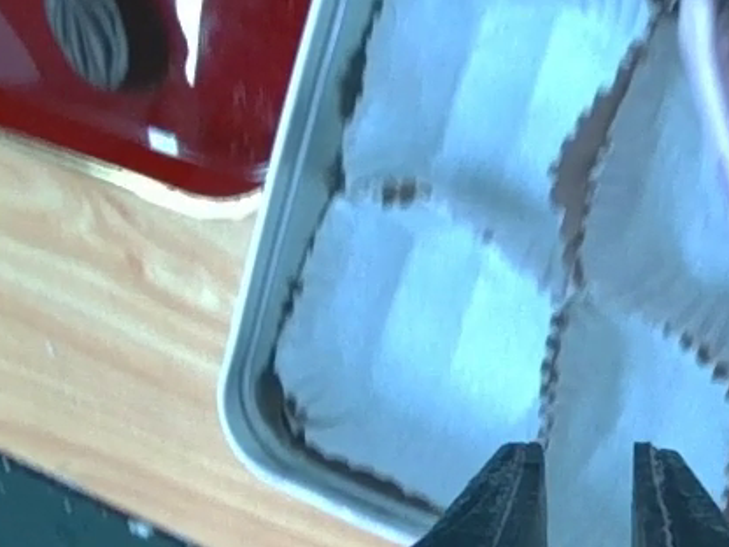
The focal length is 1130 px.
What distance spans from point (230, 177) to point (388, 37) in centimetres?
7.5

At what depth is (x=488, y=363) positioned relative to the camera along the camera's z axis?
0.936 ft

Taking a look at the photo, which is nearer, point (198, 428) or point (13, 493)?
point (198, 428)

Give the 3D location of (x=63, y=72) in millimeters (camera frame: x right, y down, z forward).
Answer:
(-78, -54, 329)

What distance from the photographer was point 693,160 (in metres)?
0.240

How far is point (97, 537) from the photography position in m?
0.357

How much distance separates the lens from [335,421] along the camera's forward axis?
0.280 meters

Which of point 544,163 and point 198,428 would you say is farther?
point 198,428

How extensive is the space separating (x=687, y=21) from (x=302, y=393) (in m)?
0.124

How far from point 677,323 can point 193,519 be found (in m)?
0.165

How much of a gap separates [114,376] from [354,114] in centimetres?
12.9

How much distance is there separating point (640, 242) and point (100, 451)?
0.184 m

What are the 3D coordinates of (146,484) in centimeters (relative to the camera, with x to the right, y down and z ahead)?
(-6.2, 6.2, 34.8)

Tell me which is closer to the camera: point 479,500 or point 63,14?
point 479,500

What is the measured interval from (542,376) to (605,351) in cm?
1.5

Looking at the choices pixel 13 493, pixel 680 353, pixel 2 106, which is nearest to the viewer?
pixel 680 353

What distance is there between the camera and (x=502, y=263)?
0.269 meters

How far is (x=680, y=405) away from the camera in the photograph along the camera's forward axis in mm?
246

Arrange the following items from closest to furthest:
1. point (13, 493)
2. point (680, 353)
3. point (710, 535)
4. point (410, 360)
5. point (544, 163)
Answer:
1. point (710, 535)
2. point (680, 353)
3. point (544, 163)
4. point (410, 360)
5. point (13, 493)

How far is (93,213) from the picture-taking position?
0.339m

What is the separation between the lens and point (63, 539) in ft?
1.188

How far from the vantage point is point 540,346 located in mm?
277

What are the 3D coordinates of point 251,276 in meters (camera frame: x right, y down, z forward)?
(-0.023, 0.001, 0.256)
